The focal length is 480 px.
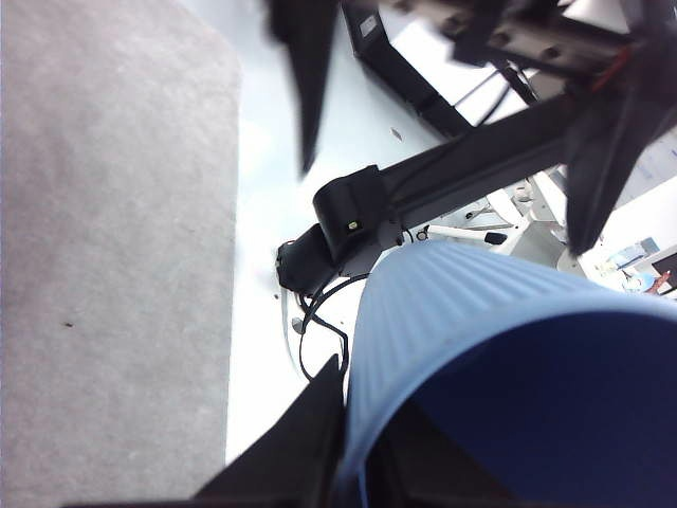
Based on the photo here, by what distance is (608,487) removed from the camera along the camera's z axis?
0.433 feet

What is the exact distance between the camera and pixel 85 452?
11.56 inches

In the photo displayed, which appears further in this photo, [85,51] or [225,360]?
[85,51]

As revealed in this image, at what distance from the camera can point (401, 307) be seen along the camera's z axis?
0.11 meters

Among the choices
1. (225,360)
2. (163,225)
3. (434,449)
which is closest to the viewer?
(434,449)

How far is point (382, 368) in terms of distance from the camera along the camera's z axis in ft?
0.29

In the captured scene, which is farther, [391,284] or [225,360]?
[225,360]

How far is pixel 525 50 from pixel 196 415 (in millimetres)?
332

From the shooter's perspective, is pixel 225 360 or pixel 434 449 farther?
pixel 225 360

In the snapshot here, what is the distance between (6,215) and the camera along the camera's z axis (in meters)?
0.34

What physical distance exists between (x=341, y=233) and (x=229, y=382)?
16.9cm

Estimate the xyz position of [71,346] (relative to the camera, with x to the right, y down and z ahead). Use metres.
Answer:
(-0.187, 0.062, 0.322)

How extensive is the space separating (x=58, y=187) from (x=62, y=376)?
155 mm

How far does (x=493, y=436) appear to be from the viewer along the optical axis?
0.523 feet

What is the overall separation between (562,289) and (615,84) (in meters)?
0.24

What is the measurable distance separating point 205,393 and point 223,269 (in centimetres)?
12.9

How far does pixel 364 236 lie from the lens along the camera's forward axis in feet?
1.52

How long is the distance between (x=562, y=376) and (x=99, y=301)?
32.2 centimetres

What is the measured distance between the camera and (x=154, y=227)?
0.43 m

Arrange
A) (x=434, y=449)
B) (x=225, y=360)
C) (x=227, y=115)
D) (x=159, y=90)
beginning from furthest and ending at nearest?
(x=227, y=115)
(x=159, y=90)
(x=225, y=360)
(x=434, y=449)

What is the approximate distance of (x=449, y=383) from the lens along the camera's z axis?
177 millimetres

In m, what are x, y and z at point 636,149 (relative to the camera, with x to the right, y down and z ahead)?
(0.149, -0.054, 0.254)

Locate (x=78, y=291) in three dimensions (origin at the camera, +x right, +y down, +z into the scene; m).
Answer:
(-0.196, 0.027, 0.347)
